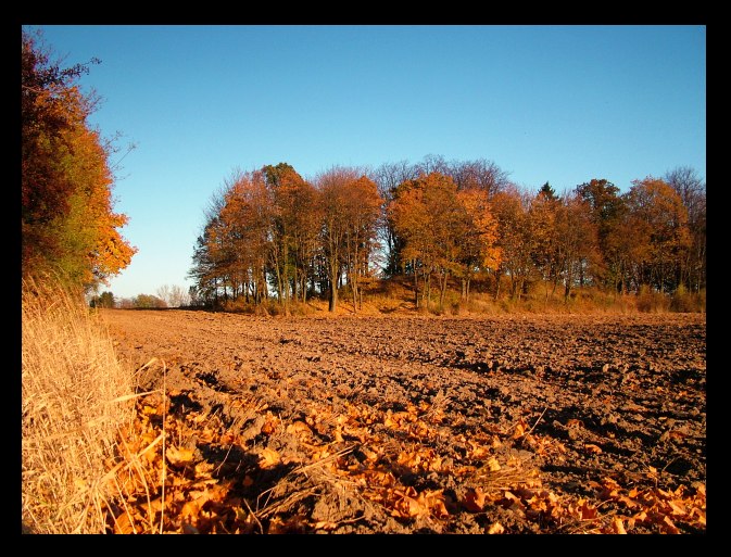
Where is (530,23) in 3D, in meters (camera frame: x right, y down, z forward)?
(1.05, -1.62, 2.76)

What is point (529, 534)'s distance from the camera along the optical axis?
10.1ft

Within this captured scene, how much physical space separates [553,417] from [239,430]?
14.1 feet

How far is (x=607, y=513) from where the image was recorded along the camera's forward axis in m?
3.45

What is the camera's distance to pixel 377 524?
9.82 feet

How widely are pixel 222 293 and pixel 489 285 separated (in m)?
32.7

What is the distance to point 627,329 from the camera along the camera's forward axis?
1963cm

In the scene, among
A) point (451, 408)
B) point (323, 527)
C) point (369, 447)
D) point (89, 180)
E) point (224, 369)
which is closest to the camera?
point (323, 527)

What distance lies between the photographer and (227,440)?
473 centimetres

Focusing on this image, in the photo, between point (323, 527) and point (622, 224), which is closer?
point (323, 527)

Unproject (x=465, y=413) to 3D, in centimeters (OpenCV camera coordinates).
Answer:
(147, 199, 642)

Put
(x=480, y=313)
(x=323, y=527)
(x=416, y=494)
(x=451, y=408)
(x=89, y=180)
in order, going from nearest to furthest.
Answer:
(x=323, y=527) < (x=416, y=494) < (x=451, y=408) < (x=89, y=180) < (x=480, y=313)

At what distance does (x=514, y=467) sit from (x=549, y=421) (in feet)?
6.53

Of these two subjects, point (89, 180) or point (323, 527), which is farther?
point (89, 180)

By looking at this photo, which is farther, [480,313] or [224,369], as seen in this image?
[480,313]

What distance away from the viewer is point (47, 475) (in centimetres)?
332

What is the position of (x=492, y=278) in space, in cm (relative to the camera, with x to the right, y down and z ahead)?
(1429, 0, 4899)

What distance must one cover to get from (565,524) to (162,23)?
179 inches

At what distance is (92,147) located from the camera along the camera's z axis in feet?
71.7

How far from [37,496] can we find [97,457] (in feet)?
1.50

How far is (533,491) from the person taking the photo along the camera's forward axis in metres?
3.72

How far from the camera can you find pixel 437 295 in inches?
1698

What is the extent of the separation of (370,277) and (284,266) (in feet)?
26.3
